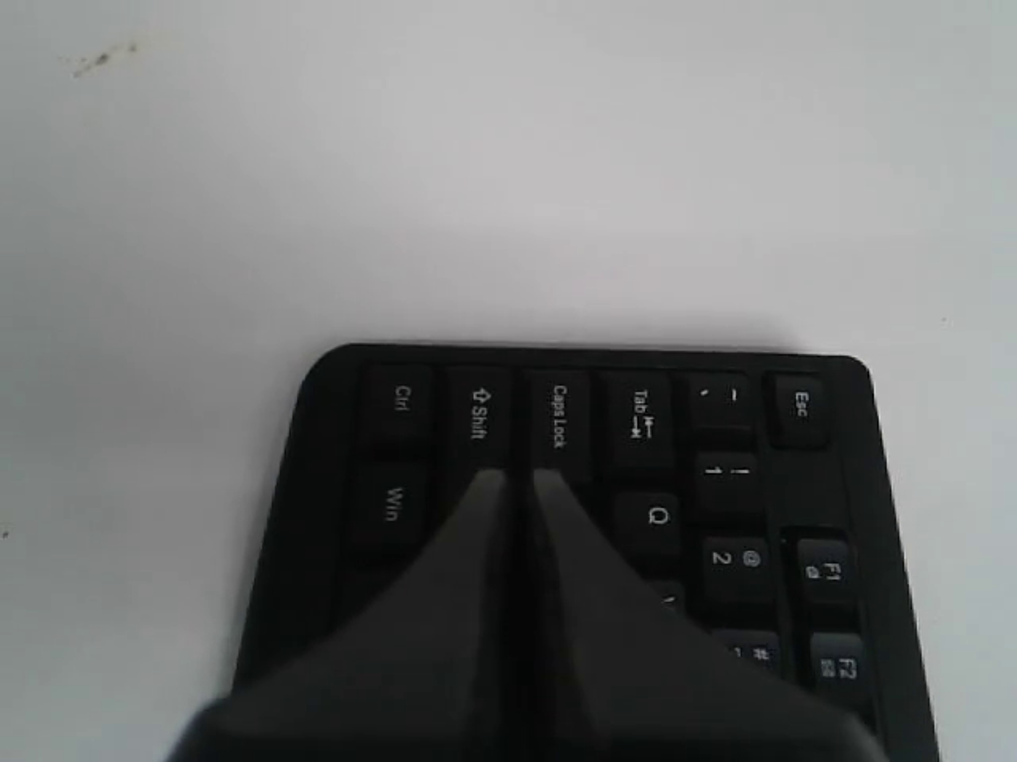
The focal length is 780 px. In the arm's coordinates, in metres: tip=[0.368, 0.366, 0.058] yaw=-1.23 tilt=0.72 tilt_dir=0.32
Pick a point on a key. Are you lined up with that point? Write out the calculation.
Key: at (560, 392)
Going straight down, the gripper lands at: (500, 594)
Gap right in the image ≈ 0.013 m
Gap up in the image ≈ 0.044 m
Image right, in the arm's axes = (cos(yaw), sin(yaw)) = (cos(-1.23), sin(-1.23)) = (0.334, -0.942)
Image up, in the arm's axes = (-sin(yaw), cos(yaw)) = (0.942, 0.334)
Move = gap right * image right + gap up * image up = 0.013 * (0.334, -0.942) + 0.044 * (0.942, 0.334) = (0.046, 0.002) m
Goal = tip + move = (0.368, 0.366) + (0.046, 0.002) = (0.414, 0.368) m
Length of the move = sqrt(0.046^2 + 0.002^2) = 0.046 m
Lined up (within 0.02 m)? 0.046 >= 0.02, so no
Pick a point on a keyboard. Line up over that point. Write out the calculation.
Keyboard: at (728, 469)
Going straight down, the gripper lands at: (500, 594)
Gap right in the image ≈ 0.051 m
Gap up in the image ≈ 0.027 m
Image right, in the arm's axes = (cos(yaw), sin(yaw)) = (cos(-1.23), sin(-1.23)) = (0.334, -0.942)
Image up, in the arm's axes = (-sin(yaw), cos(yaw)) = (0.942, 0.334)
Move = gap right * image right + gap up * image up = 0.051 * (0.334, -0.942) + 0.027 * (0.942, 0.334) = (0.042, -0.039) m
Goal = tip + move = (0.368, 0.366) + (0.042, -0.039) = (0.410, 0.327) m
Length of the move = sqrt(0.042^2 + (-0.039)^2) = 0.057 m
Already lined up (within 0.02 m)? 0.057 >= 0.02, so no
